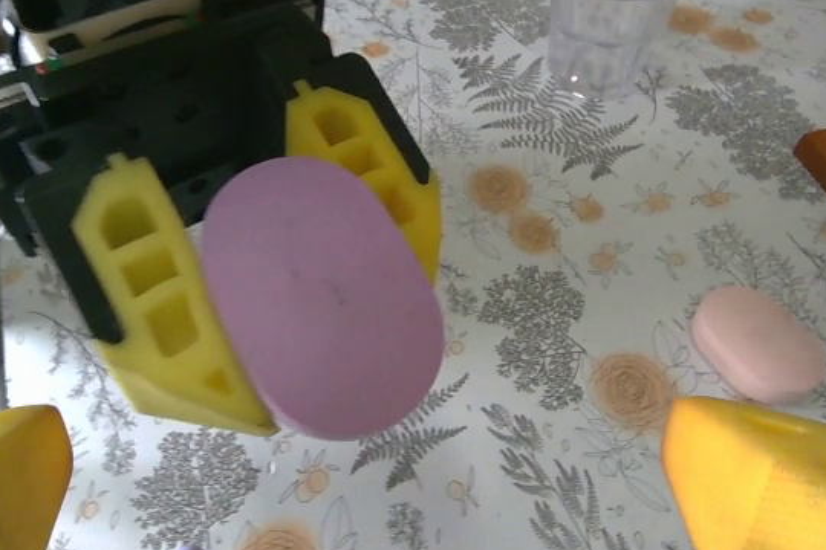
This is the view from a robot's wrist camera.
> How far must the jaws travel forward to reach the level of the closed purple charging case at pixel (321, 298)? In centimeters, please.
2.7 centimeters
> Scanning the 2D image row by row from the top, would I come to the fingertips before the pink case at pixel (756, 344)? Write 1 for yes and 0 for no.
0
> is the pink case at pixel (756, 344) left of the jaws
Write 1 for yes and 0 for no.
0
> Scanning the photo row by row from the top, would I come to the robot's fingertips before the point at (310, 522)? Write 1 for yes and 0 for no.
1
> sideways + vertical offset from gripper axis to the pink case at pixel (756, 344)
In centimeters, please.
19.1 centimeters right; 11.0 centimeters down
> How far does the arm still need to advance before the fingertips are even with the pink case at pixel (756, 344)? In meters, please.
0.158 meters
